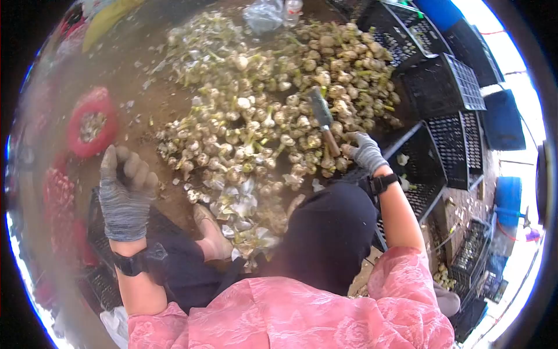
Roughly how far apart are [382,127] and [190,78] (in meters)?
0.818

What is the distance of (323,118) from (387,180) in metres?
0.312

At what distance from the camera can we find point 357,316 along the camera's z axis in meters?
0.178

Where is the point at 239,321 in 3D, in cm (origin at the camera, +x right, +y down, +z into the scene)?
(-5.3, 19.3, 19.3)

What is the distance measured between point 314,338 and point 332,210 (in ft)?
0.658

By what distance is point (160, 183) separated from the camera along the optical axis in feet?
1.925

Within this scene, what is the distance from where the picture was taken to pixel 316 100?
0.520 metres

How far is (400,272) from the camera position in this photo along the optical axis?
22.3 cm

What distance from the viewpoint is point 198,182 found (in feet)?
2.005

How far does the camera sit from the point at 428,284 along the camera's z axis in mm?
171

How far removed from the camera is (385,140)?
65.6 cm

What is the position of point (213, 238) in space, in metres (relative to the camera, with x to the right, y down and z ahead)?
(-0.209, 0.177, 0.540)

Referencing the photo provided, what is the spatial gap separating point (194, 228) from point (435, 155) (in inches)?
39.33

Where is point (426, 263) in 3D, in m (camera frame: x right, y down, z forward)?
(0.280, 0.150, 0.224)

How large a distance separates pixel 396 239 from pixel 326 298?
0.184 metres

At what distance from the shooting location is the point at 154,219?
1.813 feet

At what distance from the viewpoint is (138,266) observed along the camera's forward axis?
17.6 centimetres
